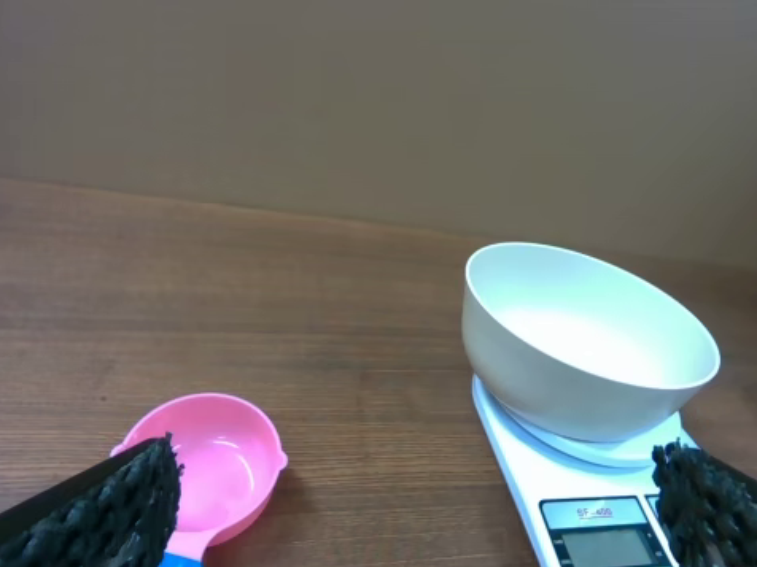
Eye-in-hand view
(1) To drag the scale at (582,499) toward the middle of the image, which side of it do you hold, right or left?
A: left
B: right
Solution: A
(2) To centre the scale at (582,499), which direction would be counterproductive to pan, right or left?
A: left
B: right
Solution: A
